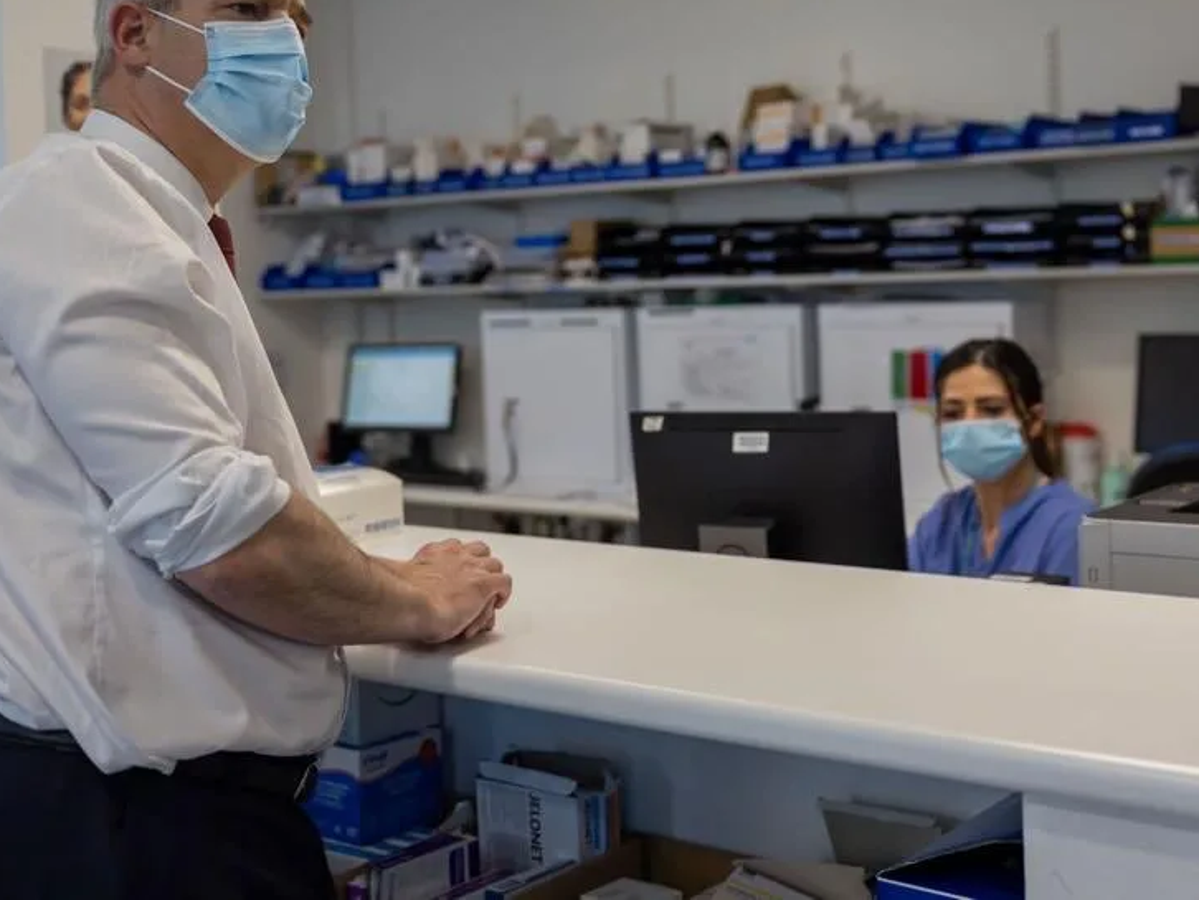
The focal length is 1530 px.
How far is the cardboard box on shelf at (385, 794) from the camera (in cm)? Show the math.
Endpoints: (310, 791), (445, 791)
Actual size ≈ 17.1 cm
Apparent size = 445 - 310 = 135 px
Depth = focal length * actual size / apparent size = 1530 * 17.1 / 135 = 193.8 cm
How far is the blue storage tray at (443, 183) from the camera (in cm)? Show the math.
Endpoints: (415, 184), (470, 181)
Actual size ≈ 20.1 cm
Apparent size = sqrt((470 - 415)^2 + (184 - 181)^2) = 55 px
Depth = focal length * actual size / apparent size = 1530 * 20.1 / 55 = 559.1 cm
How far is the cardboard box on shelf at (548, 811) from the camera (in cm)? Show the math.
Endpoints: (475, 808), (621, 808)
Actual size ≈ 17.3 cm
Apparent size = 621 - 475 = 146 px
Depth = focal length * actual size / apparent size = 1530 * 17.3 / 146 = 181.3 cm
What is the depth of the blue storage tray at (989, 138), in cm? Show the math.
Endpoints: (962, 138), (1023, 138)
Actual size ≈ 17.5 cm
Apparent size = 1023 - 962 = 61 px
Depth = focal length * actual size / apparent size = 1530 * 17.5 / 61 = 438.9 cm
